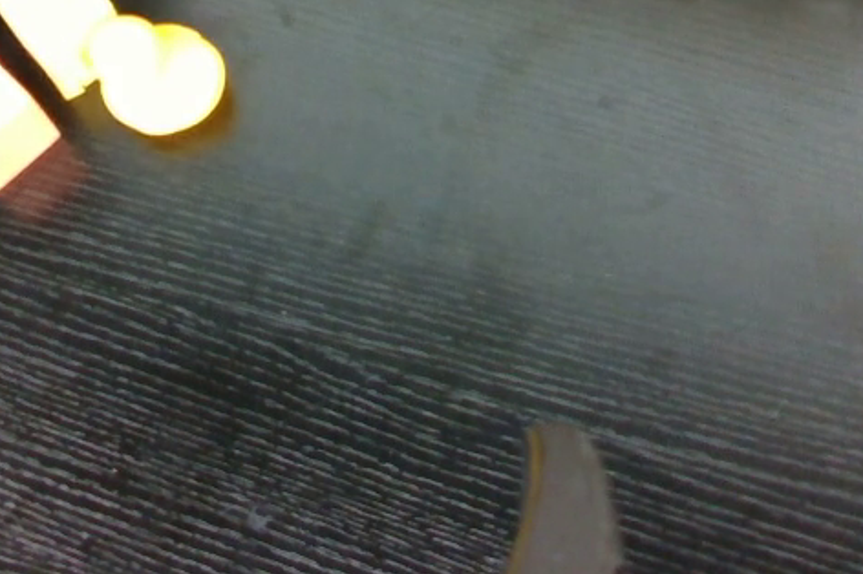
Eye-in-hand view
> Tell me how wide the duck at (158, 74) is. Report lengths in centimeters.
5.1 cm
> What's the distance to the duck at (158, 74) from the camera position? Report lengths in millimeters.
438 mm
